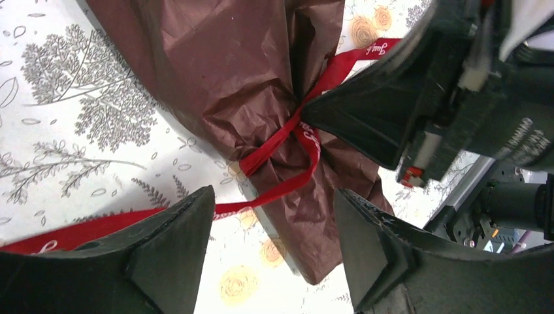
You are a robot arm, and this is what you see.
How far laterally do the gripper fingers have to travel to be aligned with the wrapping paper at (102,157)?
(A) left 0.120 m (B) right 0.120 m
(A)
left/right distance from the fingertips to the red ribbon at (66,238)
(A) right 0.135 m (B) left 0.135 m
(B)
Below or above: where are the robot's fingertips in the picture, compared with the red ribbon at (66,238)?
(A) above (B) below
(A)
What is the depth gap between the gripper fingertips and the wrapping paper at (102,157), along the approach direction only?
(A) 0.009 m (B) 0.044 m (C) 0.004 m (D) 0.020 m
(B)
